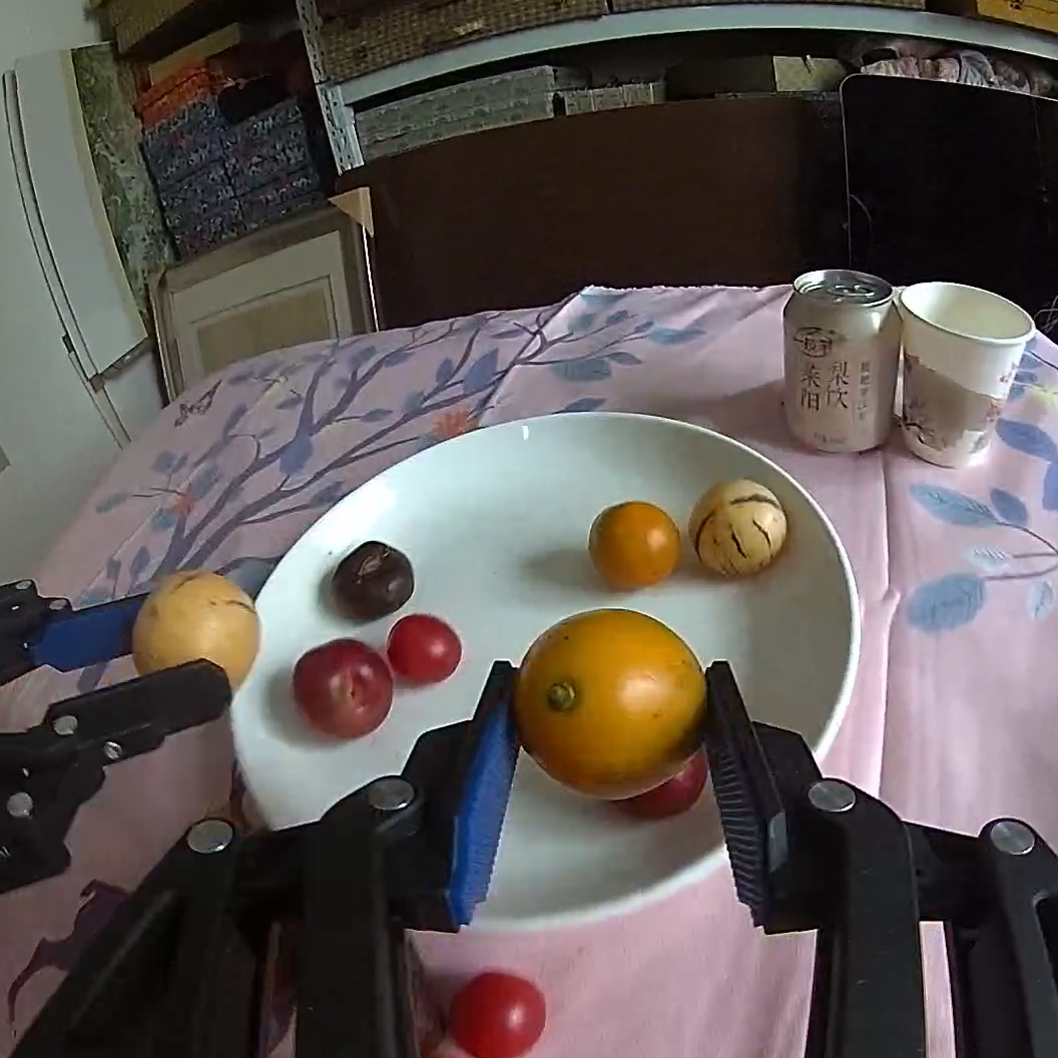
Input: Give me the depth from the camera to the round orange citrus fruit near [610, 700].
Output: 100 mm.
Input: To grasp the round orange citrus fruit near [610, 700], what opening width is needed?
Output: 34 mm.
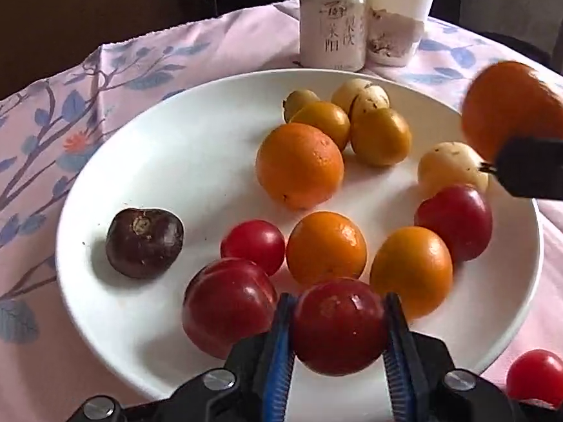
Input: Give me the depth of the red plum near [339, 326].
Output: 105 mm.
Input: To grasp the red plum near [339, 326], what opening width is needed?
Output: 25 mm.
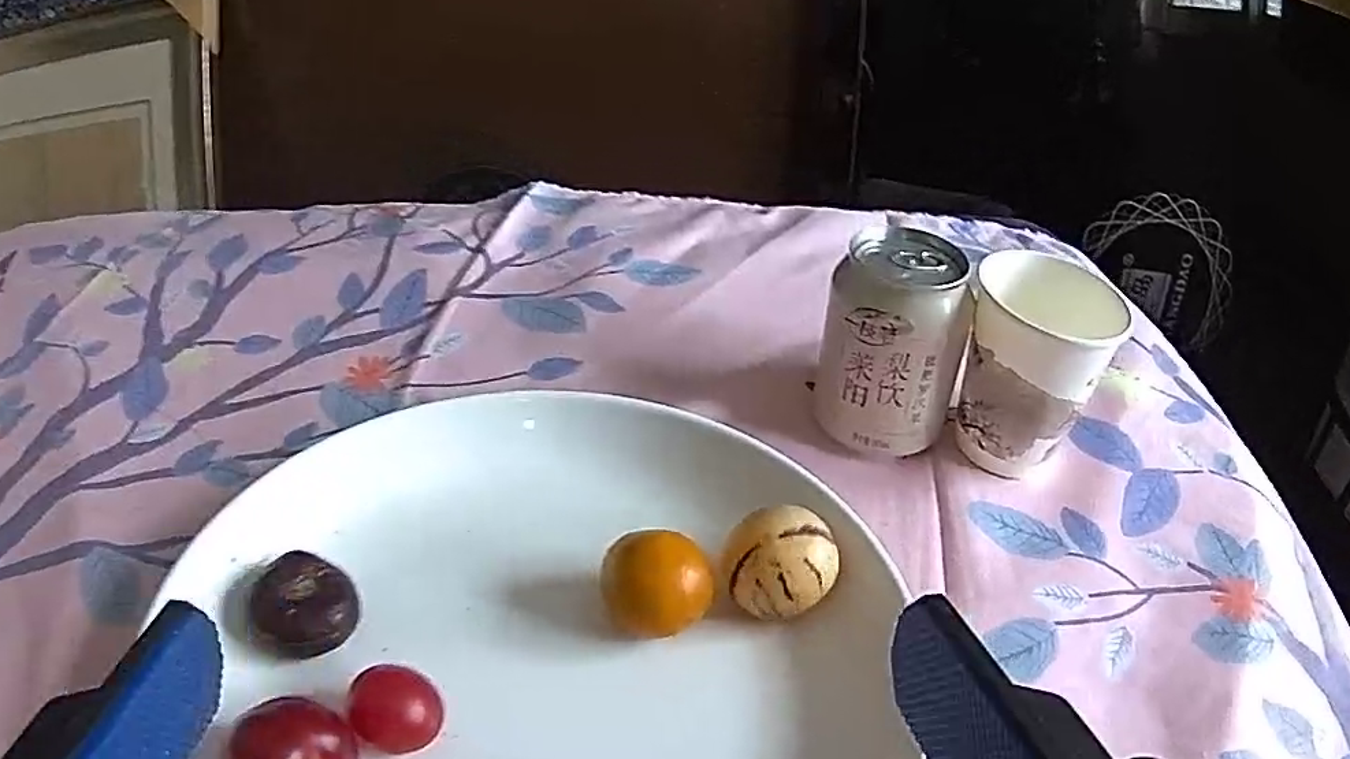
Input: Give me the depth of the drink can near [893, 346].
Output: 330 mm.
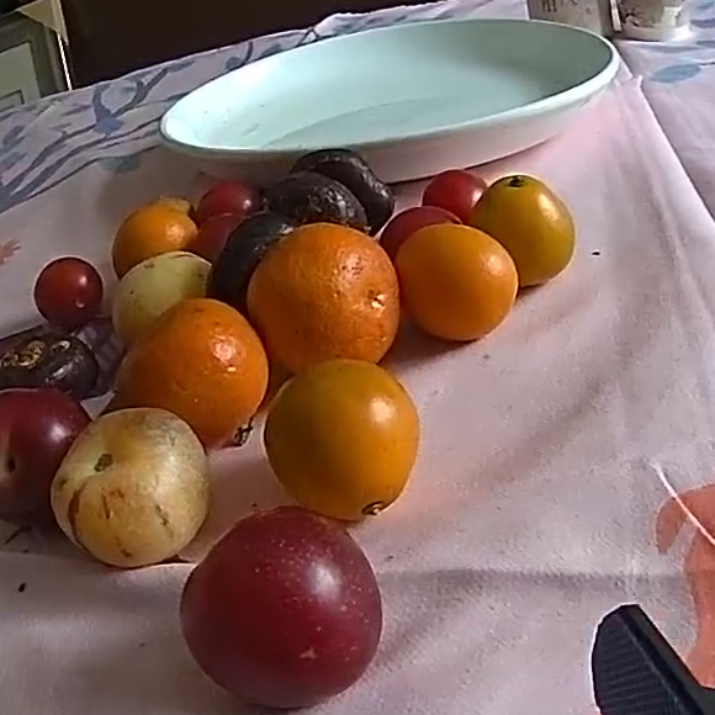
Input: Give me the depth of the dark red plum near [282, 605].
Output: 131 mm.
